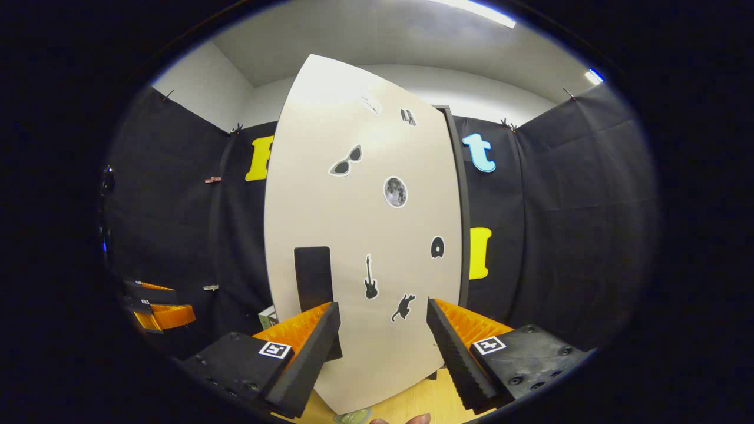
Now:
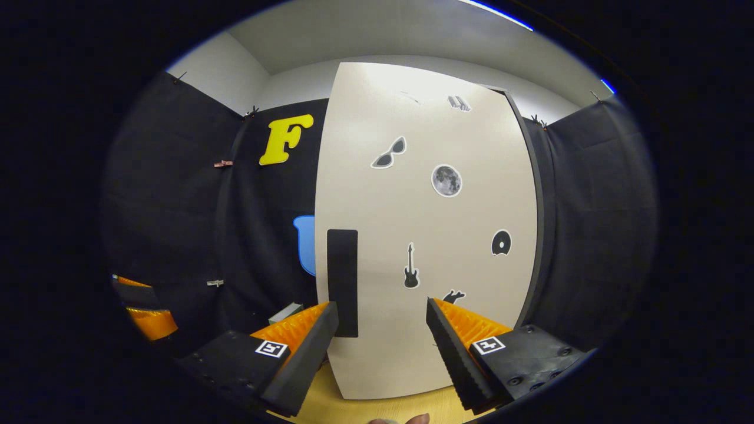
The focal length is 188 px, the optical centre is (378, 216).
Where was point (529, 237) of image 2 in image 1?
[457, 242]
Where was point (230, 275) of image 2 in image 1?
[224, 281]
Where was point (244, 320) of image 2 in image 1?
[237, 322]
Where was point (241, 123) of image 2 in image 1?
[227, 140]
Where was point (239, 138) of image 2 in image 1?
[226, 155]
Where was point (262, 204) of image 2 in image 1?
[249, 216]
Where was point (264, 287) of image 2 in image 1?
[256, 291]
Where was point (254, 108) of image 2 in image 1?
[239, 125]
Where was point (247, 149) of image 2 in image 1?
[234, 166]
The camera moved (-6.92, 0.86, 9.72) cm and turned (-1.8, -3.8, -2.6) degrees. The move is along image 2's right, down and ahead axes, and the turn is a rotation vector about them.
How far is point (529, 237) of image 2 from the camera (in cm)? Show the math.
Same point in image 1: (457, 242)
Lens distortion: too large to triangulate
Estimated depth ~ 23.2 cm
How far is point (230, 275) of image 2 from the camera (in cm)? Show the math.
Same point in image 1: (224, 281)
Lens distortion: too large to triangulate
Estimated depth ~ 70.1 cm
